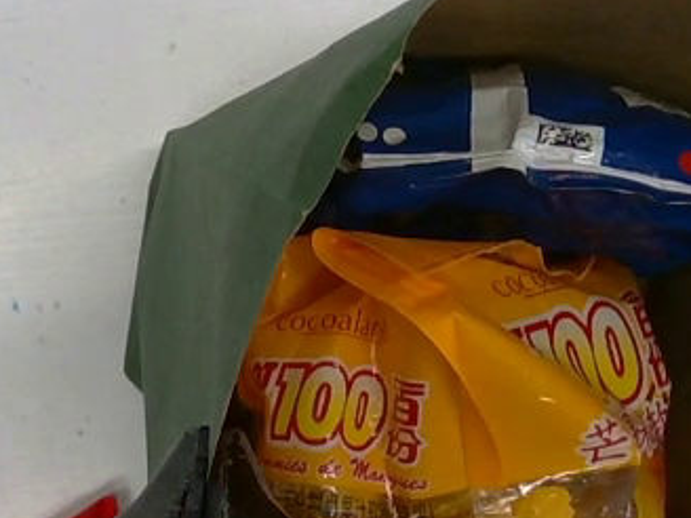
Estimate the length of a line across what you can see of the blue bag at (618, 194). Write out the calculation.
Physical span ≈ 4.0 cm
Edges: (610, 255), (633, 93)
Span in pixels = √((633 − 610)² + (255 − 93)²) = 164 px
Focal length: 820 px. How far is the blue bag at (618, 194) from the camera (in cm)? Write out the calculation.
Distance from the camera = focal length × physical span / span in pixels = 820 × 4.0 / 164 = 20.0 cm
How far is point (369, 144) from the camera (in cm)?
18.7
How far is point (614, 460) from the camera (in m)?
0.18
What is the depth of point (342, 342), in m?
0.18
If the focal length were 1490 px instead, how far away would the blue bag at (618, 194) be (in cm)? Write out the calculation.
Distance from the camera = focal length × physical span / span in pixels = 1490 × 4.0 / 164 = 36.3 cm
